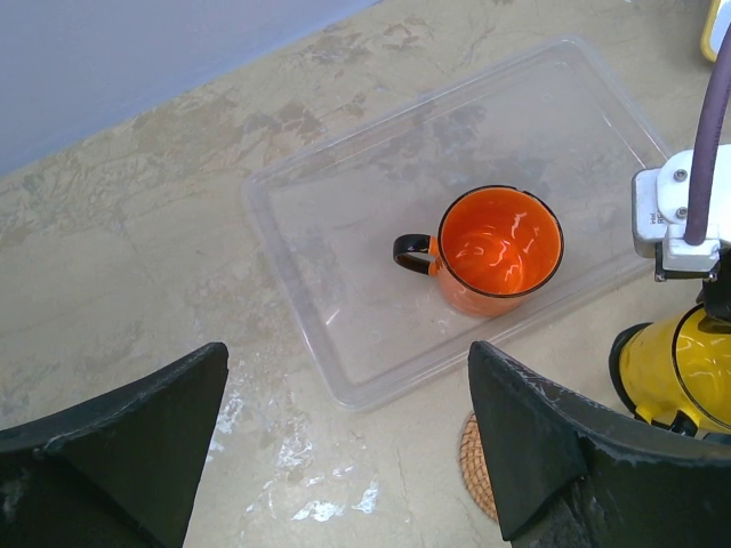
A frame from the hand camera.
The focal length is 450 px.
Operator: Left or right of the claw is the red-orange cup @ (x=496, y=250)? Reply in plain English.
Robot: Right, that's it.
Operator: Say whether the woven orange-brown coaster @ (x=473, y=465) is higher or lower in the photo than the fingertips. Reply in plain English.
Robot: The woven orange-brown coaster @ (x=473, y=465) is lower in the photo.
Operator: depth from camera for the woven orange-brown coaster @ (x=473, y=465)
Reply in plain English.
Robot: It's roughly 35.3 cm from the lens.
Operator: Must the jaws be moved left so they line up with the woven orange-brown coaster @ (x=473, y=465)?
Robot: nope
